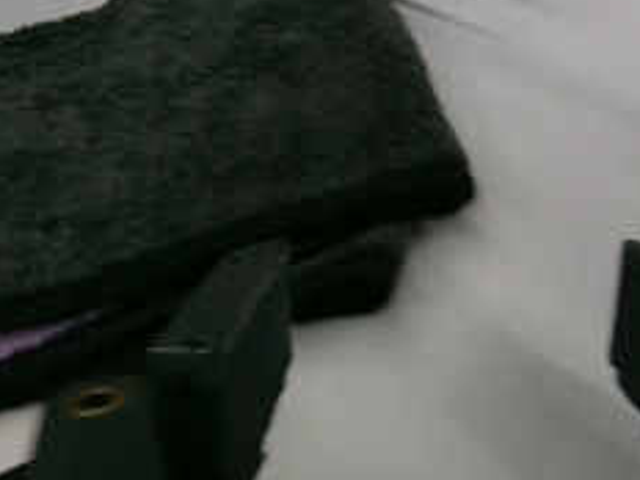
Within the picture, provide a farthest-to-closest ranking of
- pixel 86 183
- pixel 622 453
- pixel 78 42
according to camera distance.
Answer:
pixel 78 42 > pixel 86 183 > pixel 622 453

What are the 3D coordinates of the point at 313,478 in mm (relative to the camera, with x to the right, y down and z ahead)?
(-1, 51, 130)

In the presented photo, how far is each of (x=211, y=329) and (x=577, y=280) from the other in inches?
3.90

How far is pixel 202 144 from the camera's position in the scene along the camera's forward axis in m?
0.176

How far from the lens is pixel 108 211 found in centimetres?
16.9

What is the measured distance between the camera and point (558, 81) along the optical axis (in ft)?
0.582

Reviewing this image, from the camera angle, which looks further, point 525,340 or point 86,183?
point 86,183

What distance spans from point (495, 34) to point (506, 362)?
0.118 m

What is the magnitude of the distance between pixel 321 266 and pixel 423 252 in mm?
28

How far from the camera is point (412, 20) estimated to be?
21.1 centimetres

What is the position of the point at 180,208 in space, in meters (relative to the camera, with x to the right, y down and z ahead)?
(-0.036, -0.008, 0.163)

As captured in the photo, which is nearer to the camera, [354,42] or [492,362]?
[492,362]

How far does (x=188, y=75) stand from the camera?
19.8 centimetres

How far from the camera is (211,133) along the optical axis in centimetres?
17.8

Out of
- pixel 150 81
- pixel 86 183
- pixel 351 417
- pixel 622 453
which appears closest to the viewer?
pixel 622 453

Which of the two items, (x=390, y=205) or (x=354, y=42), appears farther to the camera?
(x=354, y=42)

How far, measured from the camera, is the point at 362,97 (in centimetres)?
17.0

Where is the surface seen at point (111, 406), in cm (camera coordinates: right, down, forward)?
(-2.2, 1.8, 6.8)

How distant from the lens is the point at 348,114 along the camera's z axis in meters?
0.168

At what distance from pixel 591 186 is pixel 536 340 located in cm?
4.8

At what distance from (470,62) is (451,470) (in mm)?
129

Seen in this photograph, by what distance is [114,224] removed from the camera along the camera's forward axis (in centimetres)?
16.5
